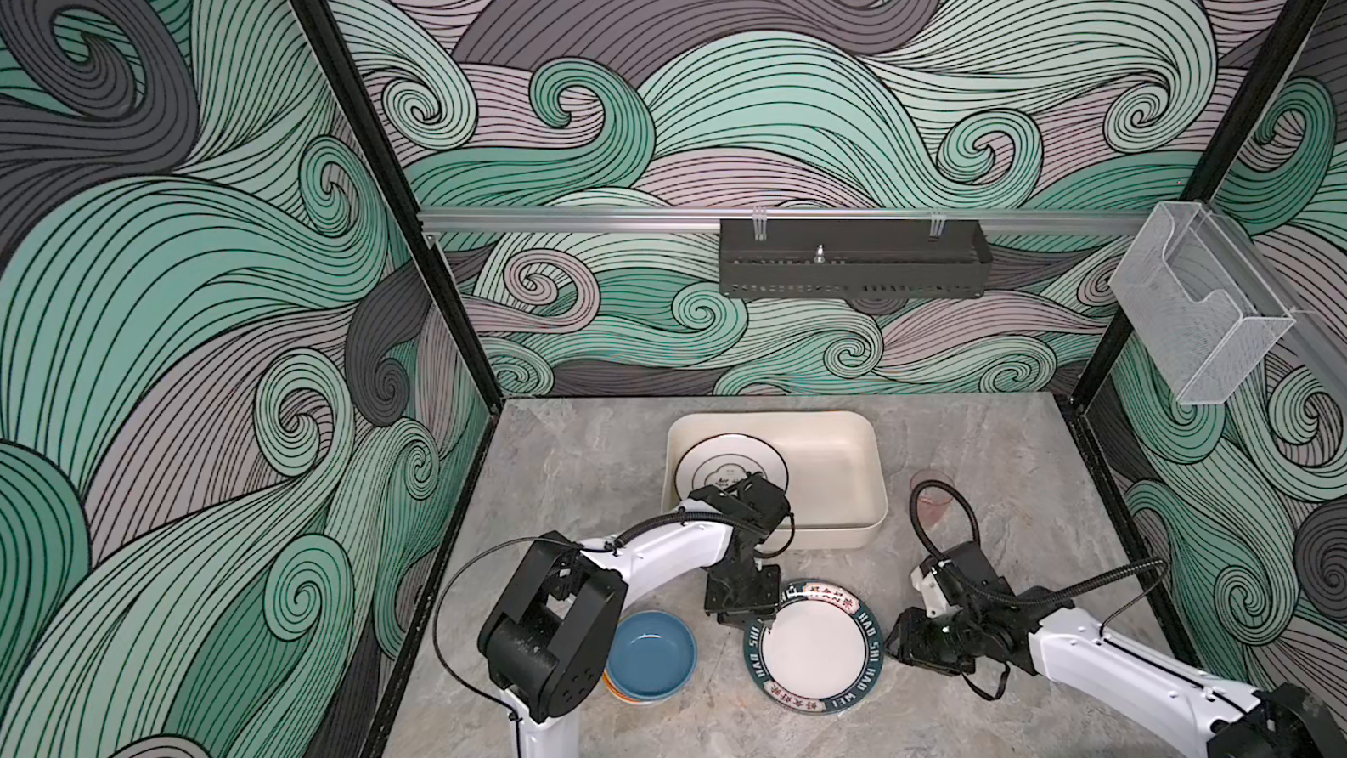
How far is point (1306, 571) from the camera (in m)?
0.78
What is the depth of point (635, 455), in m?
1.15
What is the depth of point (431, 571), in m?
1.05
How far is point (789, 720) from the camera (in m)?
0.84
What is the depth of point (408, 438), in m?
0.99
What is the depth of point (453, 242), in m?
1.03
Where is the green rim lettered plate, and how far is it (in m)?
(826, 651), 0.893 m
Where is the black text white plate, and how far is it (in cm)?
(718, 460), 112.2 cm
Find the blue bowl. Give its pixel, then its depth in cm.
(654, 657), 80.2 cm
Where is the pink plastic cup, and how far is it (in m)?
(933, 507), 0.999 m
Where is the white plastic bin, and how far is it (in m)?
(836, 497), 1.088 m
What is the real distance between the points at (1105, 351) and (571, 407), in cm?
105.2
